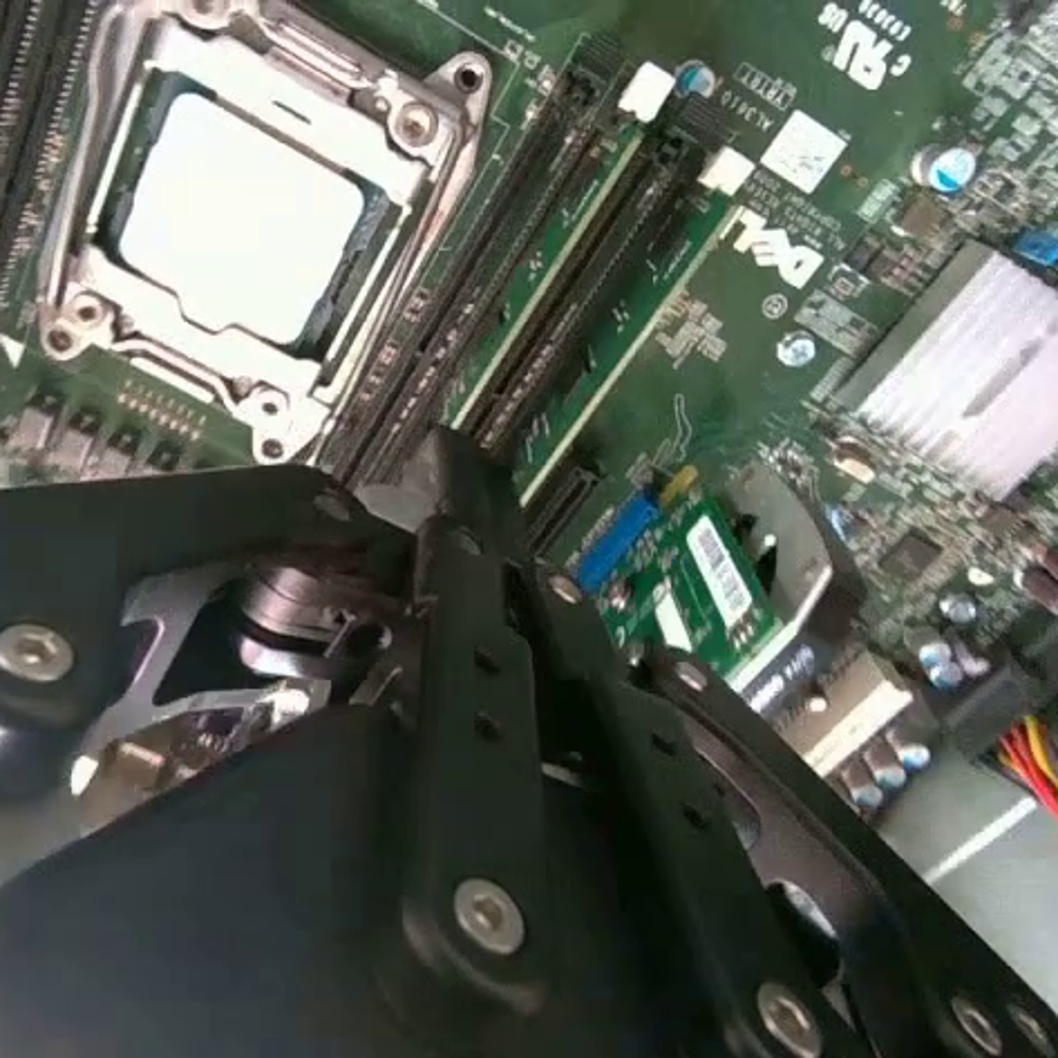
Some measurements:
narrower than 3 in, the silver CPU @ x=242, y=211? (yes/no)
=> Yes
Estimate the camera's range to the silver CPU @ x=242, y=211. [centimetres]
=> 18.5
